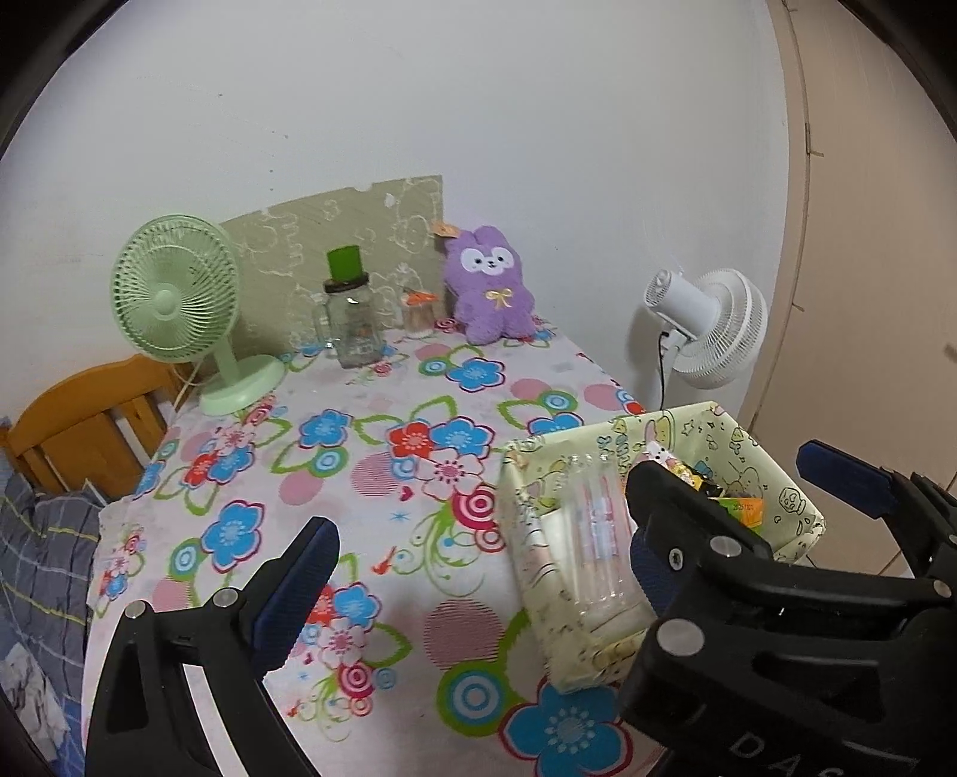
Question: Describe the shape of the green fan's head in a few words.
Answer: round, like a disc

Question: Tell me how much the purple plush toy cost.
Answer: I can't tell the plush toy's price from the photo.

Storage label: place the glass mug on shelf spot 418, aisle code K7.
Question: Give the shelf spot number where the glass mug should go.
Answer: shelf spot 418

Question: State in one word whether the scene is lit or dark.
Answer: Lit

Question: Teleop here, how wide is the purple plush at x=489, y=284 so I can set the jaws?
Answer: about 121 millimetres

